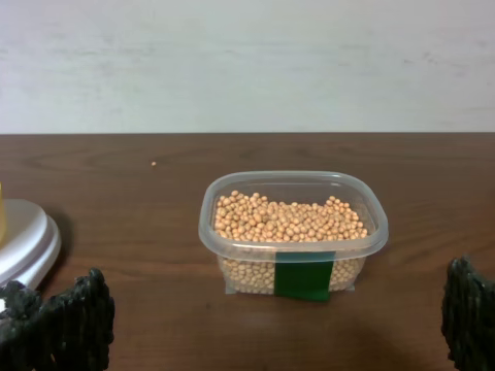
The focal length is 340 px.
how much left or right till im lined up with the beans at column 291, row 218
[cm] 1.9cm to the right
Forward distance along the approach axis, fingertips to the beans at column 291, row 218, in cm? approx. 19.9cm
